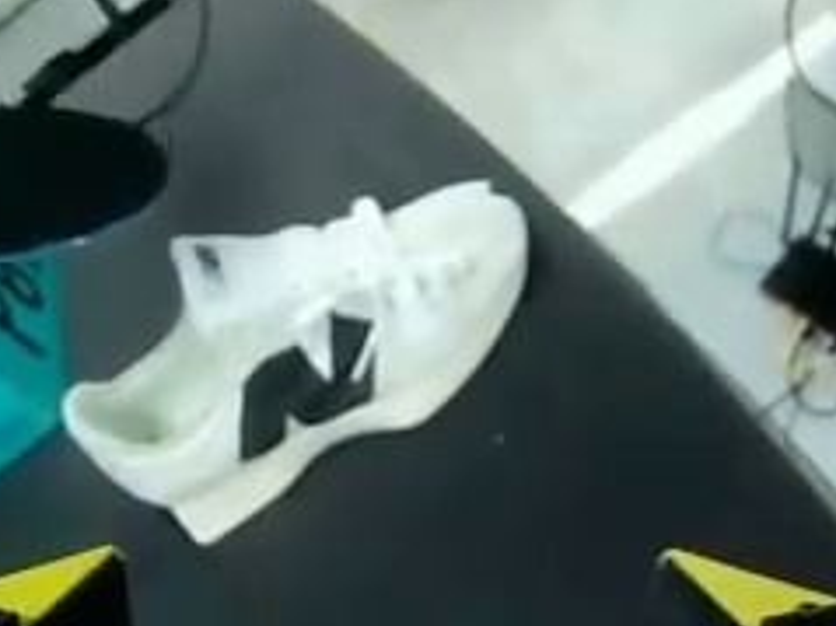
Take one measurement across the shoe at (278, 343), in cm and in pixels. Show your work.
True span: about 28.7 cm
Edge pixels: (85, 453), (520, 206)
Span in the image = sqrt((520 - 85)^2 + (453 - 206)^2) = 500 px
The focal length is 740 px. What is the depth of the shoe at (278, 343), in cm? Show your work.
Distance = focal length * true span / span in the image = 740 * 28.7 / 500 = 42.5 cm
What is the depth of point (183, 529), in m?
0.45
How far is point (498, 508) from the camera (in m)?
0.37
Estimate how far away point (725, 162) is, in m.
1.36
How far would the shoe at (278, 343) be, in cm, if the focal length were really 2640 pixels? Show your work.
Distance = focal length * true span / span in the image = 2640 * 28.7 / 500 = 151.5 cm
